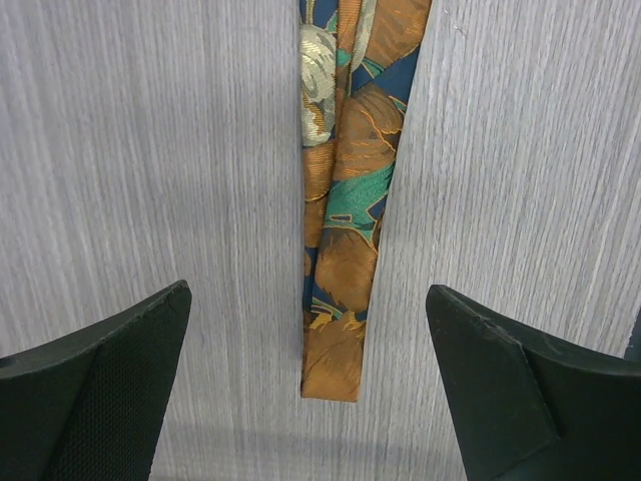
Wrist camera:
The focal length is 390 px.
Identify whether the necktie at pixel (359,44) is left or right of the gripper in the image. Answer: right
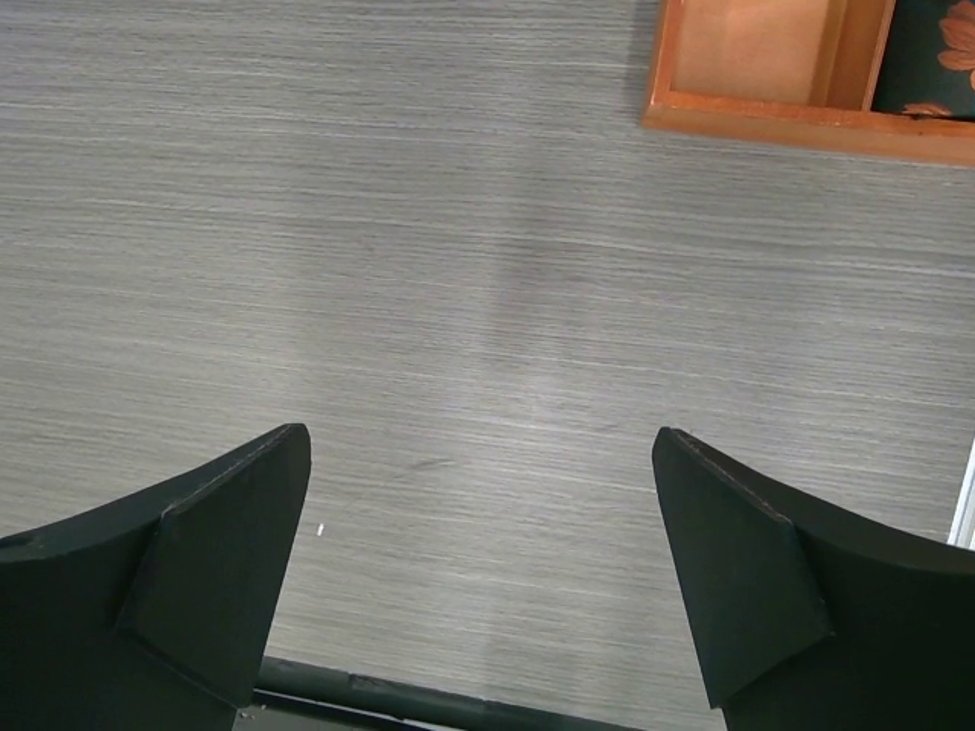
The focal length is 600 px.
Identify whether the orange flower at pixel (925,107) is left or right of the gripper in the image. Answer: right
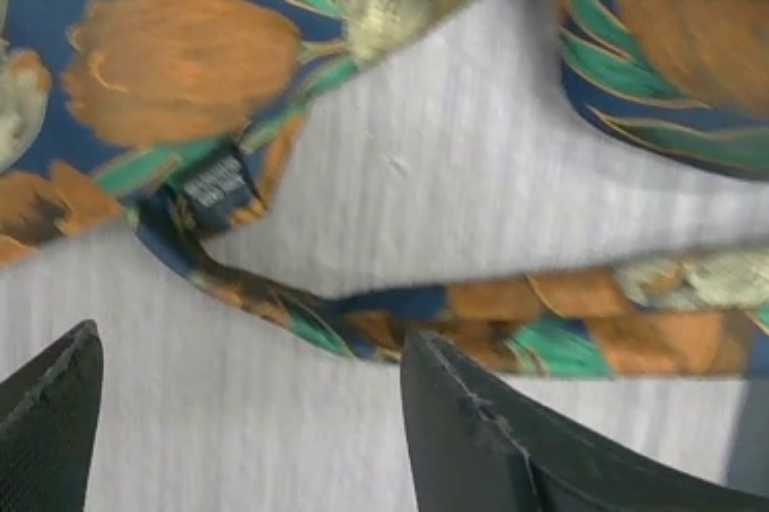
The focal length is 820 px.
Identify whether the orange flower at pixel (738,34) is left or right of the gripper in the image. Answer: right
